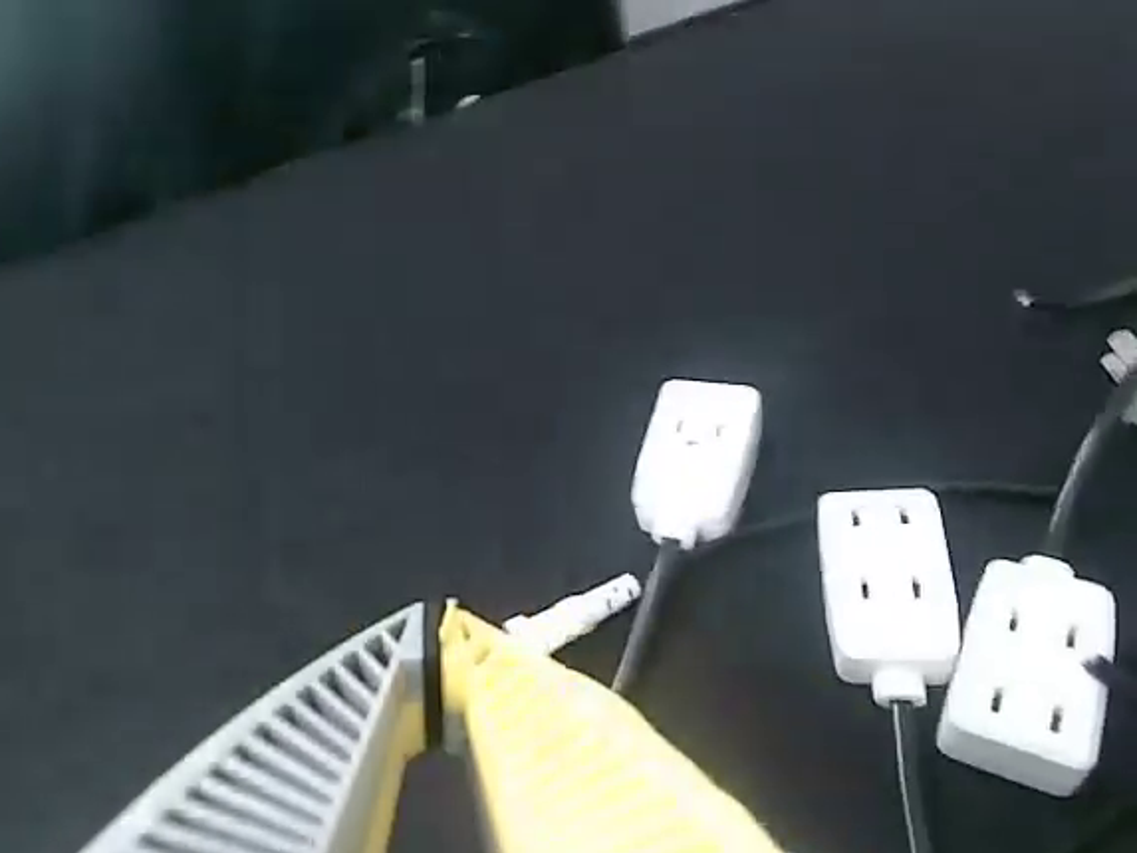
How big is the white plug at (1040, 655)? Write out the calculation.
True size ≈ 5.6 cm
Edges: (1008, 778), (1065, 565)
Size in the image = √((1065 - 1008)² + (778 - 565)²) = 220 px
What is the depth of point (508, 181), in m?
0.396
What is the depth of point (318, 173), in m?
0.436
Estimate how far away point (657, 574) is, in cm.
25.2
